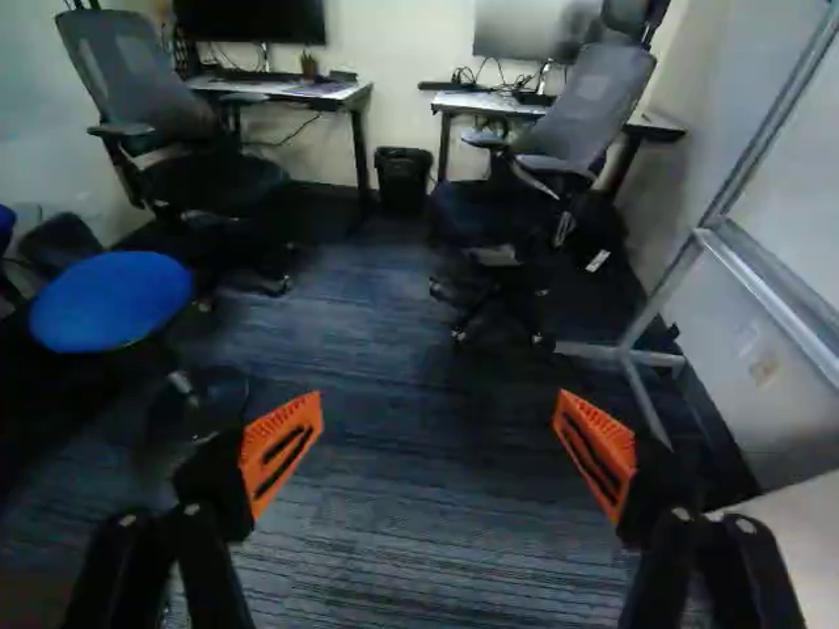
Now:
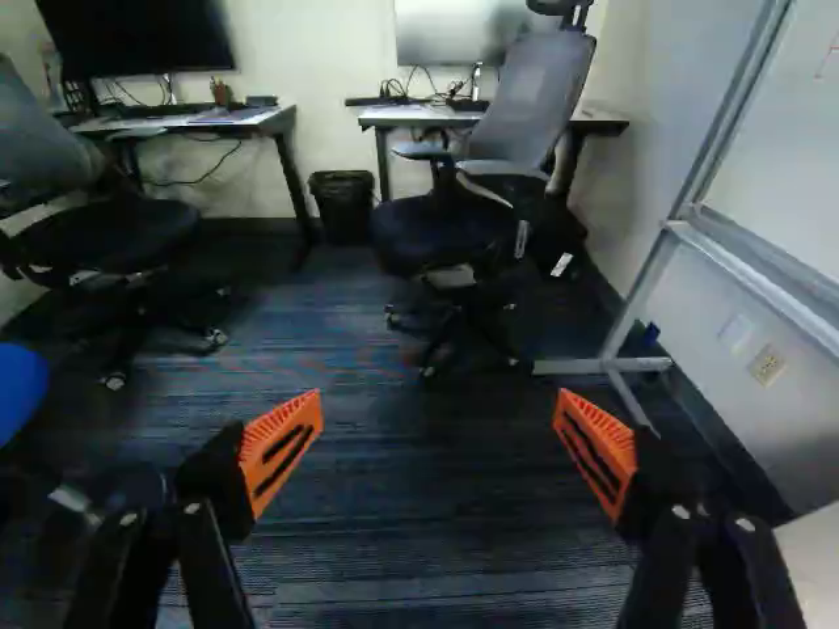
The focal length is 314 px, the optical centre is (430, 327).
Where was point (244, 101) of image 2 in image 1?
[327, 75]
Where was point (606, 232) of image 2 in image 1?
[645, 233]
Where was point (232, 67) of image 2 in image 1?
[322, 42]
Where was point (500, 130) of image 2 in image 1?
[559, 127]
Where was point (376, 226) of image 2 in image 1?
[431, 203]
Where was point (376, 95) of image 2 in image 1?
[448, 80]
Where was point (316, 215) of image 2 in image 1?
[375, 187]
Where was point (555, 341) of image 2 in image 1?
[579, 328]
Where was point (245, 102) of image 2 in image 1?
[328, 76]
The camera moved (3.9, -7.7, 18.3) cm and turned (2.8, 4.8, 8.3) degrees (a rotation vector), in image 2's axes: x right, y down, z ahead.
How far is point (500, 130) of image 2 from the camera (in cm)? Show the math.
In image 1: (559, 127)
Lens distortion: small
With the camera's turn undone = (559, 127) rotated by (-2.8, -4.8, -8.3) degrees = (499, 139)
Shift in y = 139 - 130 = 9 px, too small to triangulate
Depth ~ 101.0 cm
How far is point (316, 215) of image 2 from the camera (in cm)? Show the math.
In image 1: (375, 187)
Lens distortion: small
With the camera's turn undone = (375, 187) rotated by (-2.8, -4.8, -8.3) degrees = (330, 214)
Shift in x = 330 - 316 = 14 px
Pixels from centre = 330 - 430 = -100 px
Depth = (focal length * move right - pixels from centre * move ahead) / shift = (314 * 3.9 - (-100) * 18.3) / 14 = (1224.6 - (-1830)) / 14 = 3054.6 / 14 = 218.2 cm
